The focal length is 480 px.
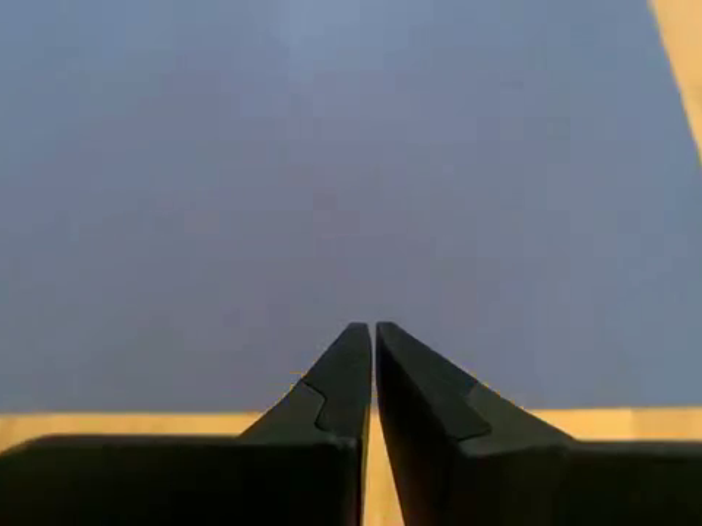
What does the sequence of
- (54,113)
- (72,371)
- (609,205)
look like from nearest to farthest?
1. (72,371)
2. (54,113)
3. (609,205)

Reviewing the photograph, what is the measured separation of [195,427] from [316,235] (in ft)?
0.253

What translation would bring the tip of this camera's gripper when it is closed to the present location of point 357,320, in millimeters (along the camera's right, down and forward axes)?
(0, 0, 56)

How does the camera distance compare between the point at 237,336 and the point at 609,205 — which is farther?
the point at 609,205

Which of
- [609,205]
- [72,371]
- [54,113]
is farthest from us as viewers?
[609,205]

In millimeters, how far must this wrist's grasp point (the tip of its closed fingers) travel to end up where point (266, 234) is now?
75

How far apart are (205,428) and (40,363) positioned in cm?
5.7

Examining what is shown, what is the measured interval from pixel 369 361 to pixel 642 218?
0.552 feet

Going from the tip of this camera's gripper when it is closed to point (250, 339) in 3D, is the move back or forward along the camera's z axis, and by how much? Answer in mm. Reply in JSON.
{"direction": "forward", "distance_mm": 47}

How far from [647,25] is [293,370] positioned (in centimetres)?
23.9

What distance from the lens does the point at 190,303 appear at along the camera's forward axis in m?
0.157

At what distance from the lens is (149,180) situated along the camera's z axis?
16.9cm

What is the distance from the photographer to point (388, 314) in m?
0.169

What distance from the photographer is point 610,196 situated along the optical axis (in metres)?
0.204

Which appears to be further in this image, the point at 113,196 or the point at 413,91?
the point at 413,91

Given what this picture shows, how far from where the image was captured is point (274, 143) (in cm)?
18.3

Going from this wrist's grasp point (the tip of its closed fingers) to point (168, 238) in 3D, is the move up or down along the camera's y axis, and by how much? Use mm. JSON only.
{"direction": "up", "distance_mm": 29}

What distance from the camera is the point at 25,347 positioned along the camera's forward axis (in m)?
0.143

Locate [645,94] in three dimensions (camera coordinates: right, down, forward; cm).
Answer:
(13.4, -7.7, 22.6)

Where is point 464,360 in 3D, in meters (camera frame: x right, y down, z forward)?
(0.039, 0.034, 0.168)

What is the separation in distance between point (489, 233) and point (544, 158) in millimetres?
46

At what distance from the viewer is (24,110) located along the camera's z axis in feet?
0.554

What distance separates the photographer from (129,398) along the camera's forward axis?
144 mm

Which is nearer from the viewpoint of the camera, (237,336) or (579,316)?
(237,336)

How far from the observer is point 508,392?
16.8 centimetres

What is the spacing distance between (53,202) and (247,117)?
7.8 cm

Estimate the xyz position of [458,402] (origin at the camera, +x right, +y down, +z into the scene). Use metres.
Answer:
(0.015, 0.020, 0.070)
